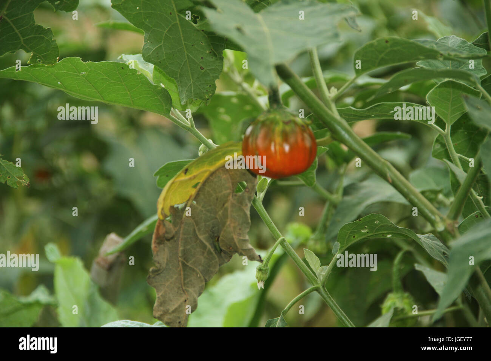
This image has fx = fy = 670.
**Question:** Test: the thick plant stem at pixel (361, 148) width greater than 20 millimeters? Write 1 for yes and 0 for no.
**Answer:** 0

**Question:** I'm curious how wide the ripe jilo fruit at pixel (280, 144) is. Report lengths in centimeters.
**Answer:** 4.8 centimeters

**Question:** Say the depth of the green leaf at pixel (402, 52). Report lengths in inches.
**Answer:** 17.4 inches

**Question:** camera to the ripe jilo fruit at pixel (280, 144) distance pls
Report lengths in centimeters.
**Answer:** 43.4 centimeters

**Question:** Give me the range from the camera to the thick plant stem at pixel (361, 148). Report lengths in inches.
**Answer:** 17.7 inches

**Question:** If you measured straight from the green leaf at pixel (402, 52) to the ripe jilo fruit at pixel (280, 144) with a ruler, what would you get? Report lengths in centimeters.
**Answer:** 10.2 centimeters

